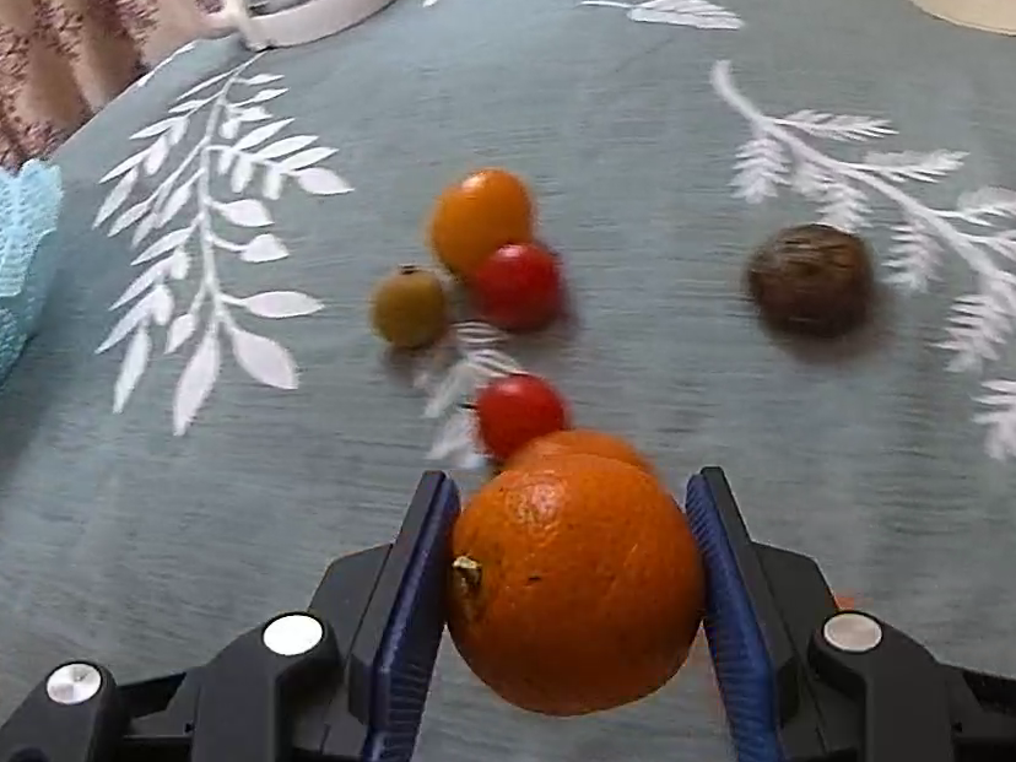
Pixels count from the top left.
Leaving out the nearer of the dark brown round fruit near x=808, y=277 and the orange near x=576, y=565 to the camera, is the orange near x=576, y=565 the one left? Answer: no
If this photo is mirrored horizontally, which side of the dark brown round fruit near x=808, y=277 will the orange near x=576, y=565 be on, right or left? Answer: right
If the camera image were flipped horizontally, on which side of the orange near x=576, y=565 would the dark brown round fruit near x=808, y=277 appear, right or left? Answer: left
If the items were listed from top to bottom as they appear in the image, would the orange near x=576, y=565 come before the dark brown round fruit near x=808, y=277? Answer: no
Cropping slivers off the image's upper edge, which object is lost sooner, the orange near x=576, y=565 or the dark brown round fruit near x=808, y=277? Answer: the dark brown round fruit
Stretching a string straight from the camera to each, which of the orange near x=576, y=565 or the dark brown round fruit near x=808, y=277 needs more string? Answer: the dark brown round fruit
